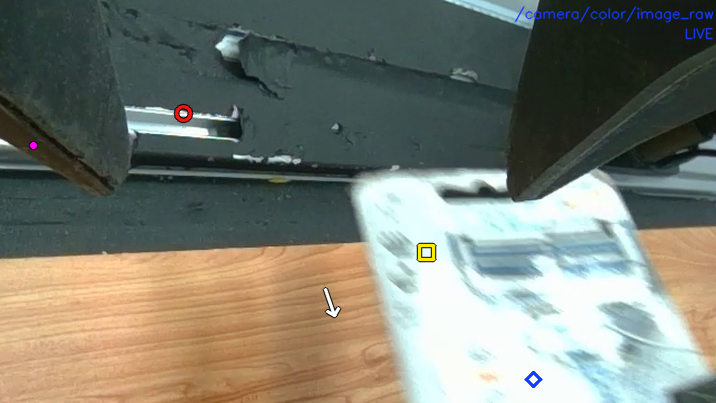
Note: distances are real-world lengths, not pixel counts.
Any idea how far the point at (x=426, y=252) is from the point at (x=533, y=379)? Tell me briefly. Around 5 cm.
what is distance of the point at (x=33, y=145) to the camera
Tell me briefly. 11 cm or so.
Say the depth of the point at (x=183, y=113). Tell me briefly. Estimated at 30 cm.
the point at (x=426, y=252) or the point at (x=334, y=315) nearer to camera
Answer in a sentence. The point at (x=426, y=252) is closest.
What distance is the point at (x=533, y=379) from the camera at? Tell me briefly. About 22 cm.
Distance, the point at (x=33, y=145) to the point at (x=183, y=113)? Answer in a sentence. The distance is about 20 cm.
